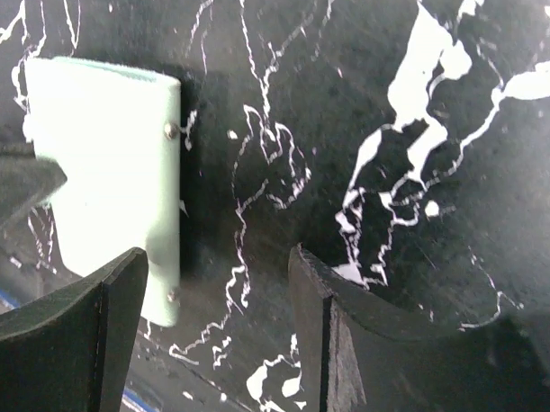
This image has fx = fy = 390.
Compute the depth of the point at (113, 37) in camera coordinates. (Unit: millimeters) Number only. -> 148
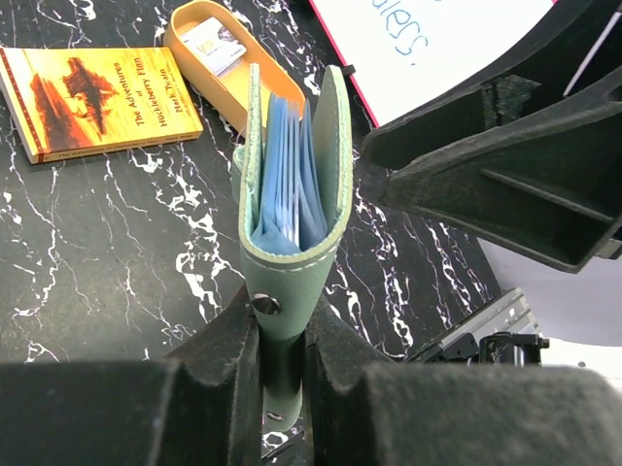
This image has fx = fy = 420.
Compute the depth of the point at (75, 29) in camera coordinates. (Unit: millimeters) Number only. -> 438
